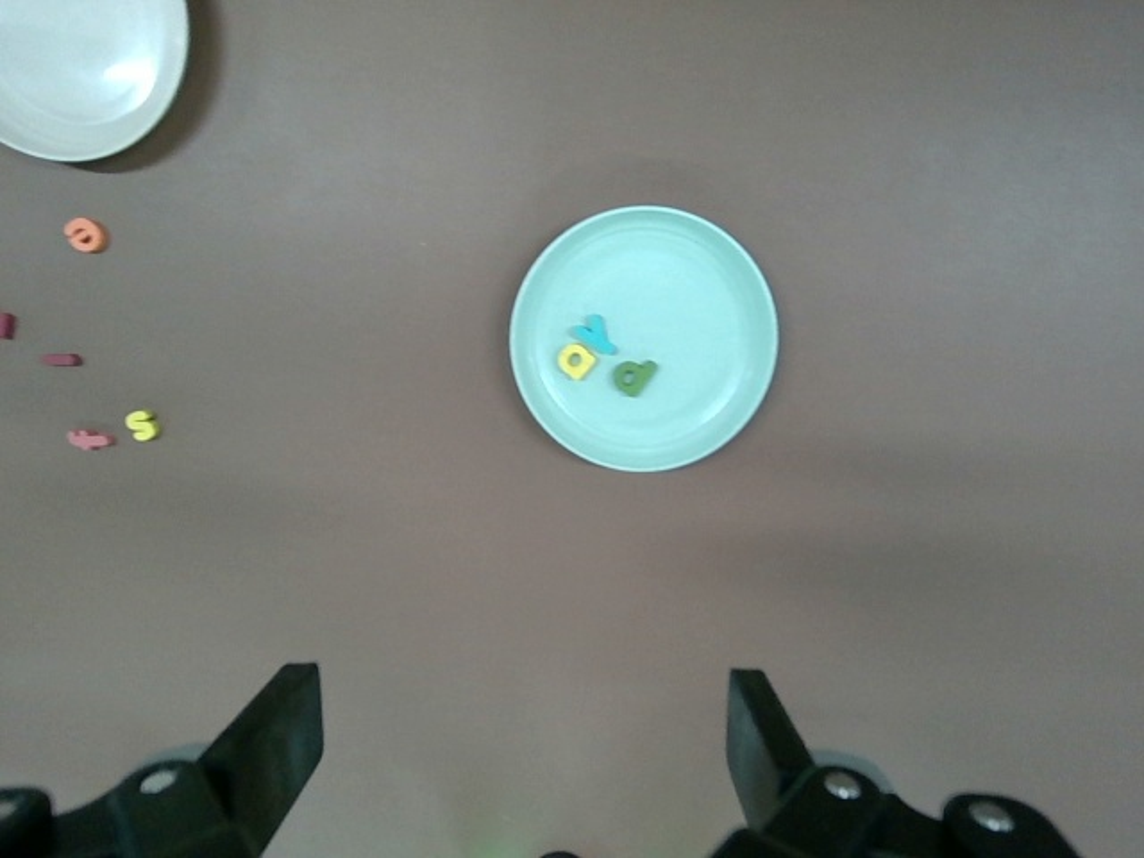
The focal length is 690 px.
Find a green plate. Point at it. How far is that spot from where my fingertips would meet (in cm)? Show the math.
Where the fingertips would meet: at (531, 683), depth ≈ 16.4 cm
Green plate: at (690, 286), depth ≈ 52.5 cm
Ahead = object depth - fingertip depth = 52.5 - 16.4 = 36.1 cm
Right of the fingertips ≈ 9.7 cm
Down from the fingertips ≈ -17.0 cm
Total distance = sqrt(ahead^2 + right^2 + down^2) = sqrt(36.1^2 + 9.7^2 + (-17.0)^2) = 41.1 cm
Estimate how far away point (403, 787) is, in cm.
64.8
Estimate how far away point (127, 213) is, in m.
0.538
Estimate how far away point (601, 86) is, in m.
0.501
